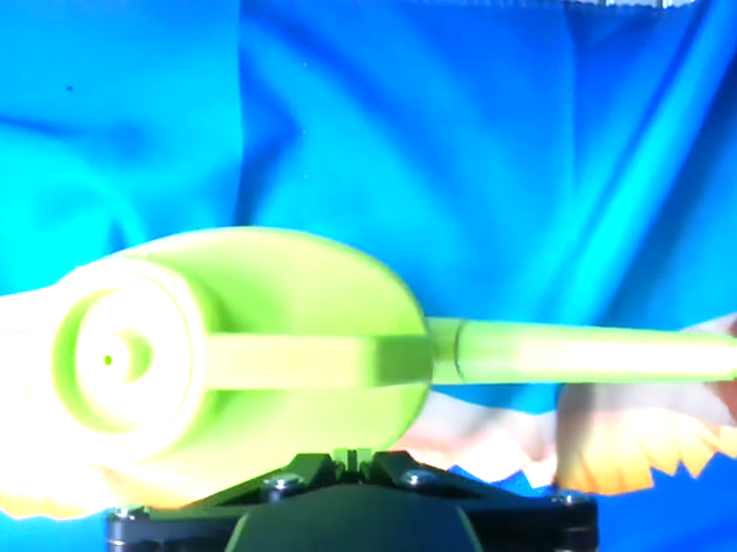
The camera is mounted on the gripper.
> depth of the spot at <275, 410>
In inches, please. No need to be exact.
Approx. 11 inches.
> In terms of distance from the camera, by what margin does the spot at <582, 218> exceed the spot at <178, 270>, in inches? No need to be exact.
Approx. 6 inches.
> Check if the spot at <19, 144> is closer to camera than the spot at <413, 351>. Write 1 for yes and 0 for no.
0
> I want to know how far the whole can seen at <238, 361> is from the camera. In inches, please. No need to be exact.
Approx. 10 inches.
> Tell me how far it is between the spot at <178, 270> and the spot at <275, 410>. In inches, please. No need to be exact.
Approx. 3 inches.
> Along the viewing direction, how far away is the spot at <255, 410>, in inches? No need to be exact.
Approx. 11 inches.
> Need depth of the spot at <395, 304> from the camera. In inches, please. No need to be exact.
Approx. 12 inches.
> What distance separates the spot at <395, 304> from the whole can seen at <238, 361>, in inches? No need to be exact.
Approx. 3 inches.
